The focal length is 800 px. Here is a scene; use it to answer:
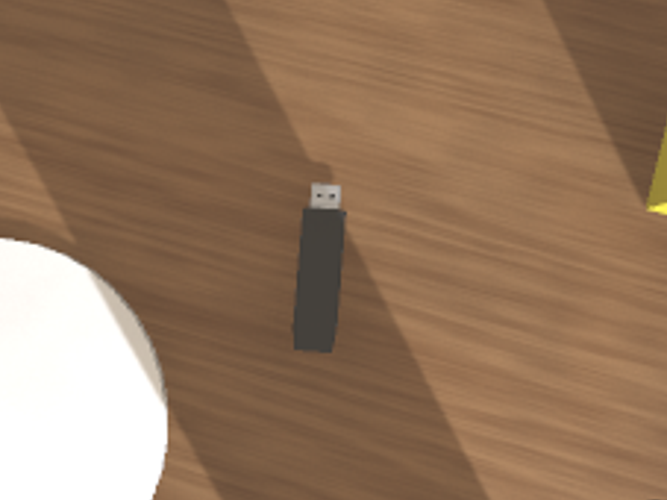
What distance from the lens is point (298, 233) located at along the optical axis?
228 millimetres

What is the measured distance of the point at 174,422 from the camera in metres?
0.226

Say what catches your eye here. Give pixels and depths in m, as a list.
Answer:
- plug (318, 272): 0.221 m

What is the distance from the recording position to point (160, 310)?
0.747ft

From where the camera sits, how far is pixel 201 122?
23.0cm
